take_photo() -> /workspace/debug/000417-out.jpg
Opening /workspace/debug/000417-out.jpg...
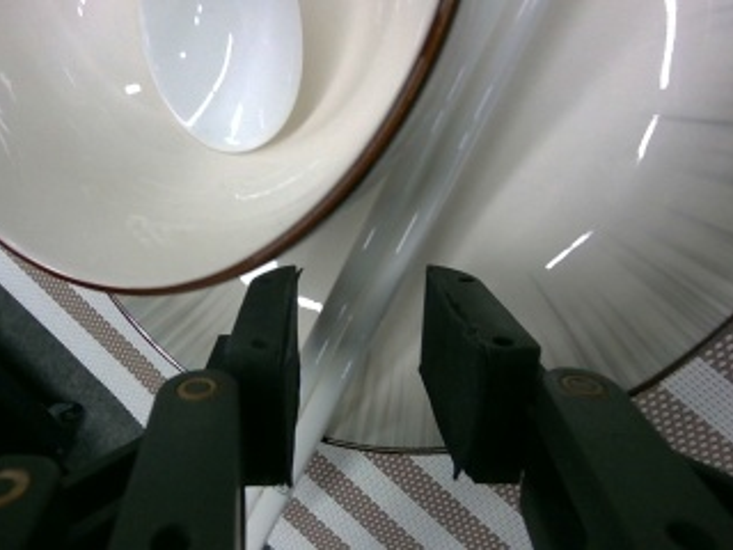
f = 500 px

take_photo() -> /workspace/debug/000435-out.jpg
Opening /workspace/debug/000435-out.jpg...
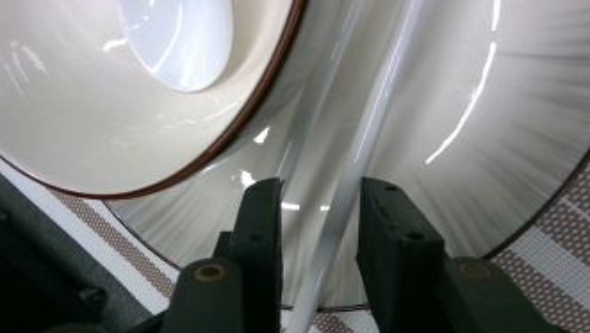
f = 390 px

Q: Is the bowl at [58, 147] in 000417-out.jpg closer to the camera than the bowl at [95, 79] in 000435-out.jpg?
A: Yes.
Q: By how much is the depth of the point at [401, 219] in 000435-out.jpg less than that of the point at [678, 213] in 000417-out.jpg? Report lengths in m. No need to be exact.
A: 0.03
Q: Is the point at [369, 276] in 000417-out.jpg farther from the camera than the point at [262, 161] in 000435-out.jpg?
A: No.
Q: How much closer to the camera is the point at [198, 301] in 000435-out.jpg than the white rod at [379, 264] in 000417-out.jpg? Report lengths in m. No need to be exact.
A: 0.06
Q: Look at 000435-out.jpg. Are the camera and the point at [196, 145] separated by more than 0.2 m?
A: No.
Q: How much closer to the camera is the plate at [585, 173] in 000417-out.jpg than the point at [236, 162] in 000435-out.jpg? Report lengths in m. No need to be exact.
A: 0.03
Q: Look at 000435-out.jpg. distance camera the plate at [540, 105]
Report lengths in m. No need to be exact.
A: 0.11
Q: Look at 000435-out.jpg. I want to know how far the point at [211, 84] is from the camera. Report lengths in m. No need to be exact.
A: 0.13
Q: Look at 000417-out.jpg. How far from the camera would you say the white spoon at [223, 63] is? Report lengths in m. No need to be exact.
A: 0.11
